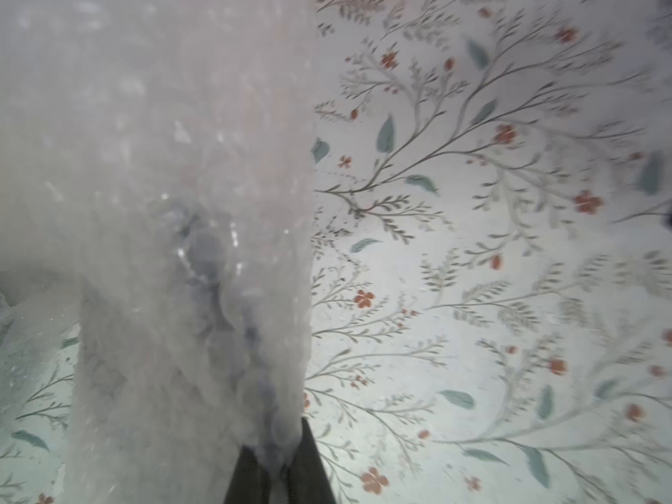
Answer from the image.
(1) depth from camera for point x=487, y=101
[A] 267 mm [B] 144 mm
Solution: A
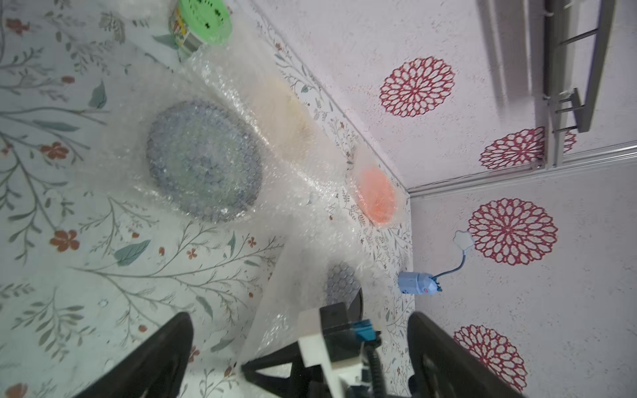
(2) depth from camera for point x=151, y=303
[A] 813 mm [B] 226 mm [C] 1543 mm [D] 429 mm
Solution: B
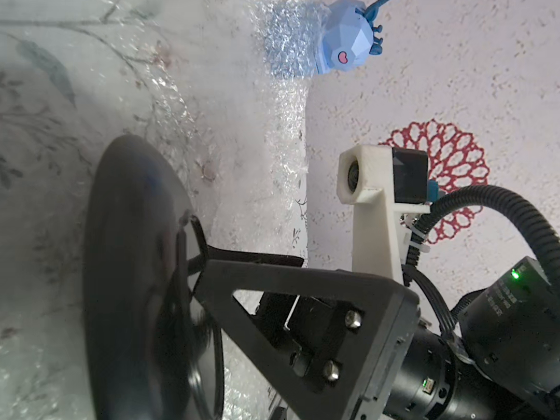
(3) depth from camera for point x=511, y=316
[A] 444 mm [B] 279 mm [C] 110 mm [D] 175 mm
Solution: D
